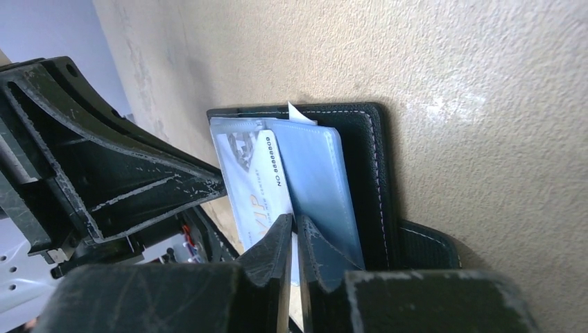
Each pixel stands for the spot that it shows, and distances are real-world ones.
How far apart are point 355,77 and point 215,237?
0.295 meters

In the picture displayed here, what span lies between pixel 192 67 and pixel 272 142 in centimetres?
11.4

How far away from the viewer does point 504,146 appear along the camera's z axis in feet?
0.226

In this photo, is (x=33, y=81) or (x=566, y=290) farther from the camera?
(x=33, y=81)

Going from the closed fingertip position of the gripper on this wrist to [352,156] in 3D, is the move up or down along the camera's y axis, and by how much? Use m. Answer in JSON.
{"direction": "up", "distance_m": 0.031}

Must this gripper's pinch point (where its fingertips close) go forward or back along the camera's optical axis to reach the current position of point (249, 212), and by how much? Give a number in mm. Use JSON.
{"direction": "forward", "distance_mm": 36}

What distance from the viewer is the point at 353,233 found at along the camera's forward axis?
112mm

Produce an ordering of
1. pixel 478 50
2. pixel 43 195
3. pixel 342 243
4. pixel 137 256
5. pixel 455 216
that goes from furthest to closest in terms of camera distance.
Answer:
1. pixel 137 256
2. pixel 43 195
3. pixel 342 243
4. pixel 455 216
5. pixel 478 50

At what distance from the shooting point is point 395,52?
0.082m

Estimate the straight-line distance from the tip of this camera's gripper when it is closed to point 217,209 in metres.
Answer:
0.179

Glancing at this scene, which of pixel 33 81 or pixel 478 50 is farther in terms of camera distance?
pixel 33 81

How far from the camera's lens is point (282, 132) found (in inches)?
5.15

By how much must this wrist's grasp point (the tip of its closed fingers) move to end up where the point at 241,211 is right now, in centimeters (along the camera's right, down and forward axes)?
(-3.5, 0.0, 4.5)

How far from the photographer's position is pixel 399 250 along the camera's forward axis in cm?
10.6

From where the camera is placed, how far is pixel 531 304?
77 millimetres

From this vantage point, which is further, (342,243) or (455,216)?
(342,243)

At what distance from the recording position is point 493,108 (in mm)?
68

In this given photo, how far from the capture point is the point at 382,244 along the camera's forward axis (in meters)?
0.108

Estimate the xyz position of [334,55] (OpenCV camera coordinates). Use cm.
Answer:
(1.2, -3.9, 10.1)

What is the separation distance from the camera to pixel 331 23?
9.7 centimetres

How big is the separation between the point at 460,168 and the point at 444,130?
0.011 meters

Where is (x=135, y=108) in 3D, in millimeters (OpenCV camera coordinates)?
(-272, -103, 496)

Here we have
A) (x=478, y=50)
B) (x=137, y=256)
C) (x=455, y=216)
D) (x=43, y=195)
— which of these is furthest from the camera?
(x=137, y=256)

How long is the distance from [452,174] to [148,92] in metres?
0.383

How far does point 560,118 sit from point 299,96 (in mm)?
86

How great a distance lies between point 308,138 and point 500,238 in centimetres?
6.8

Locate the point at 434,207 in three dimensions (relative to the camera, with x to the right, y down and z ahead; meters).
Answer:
(0.041, 0.011, 0.091)
